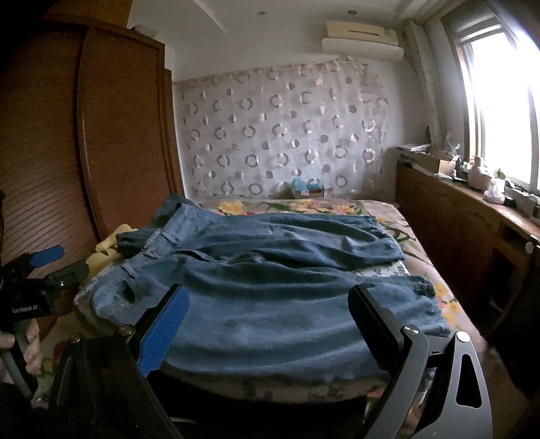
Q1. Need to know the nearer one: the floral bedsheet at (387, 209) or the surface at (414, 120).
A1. the floral bedsheet at (387, 209)

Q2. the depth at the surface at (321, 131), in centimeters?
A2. 188.0 cm

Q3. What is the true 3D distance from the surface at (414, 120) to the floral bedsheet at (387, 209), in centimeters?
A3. 126.7 cm

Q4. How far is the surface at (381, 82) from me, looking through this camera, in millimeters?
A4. 1500 mm

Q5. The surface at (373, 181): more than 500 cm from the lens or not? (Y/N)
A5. N

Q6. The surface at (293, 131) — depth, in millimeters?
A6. 1935 mm

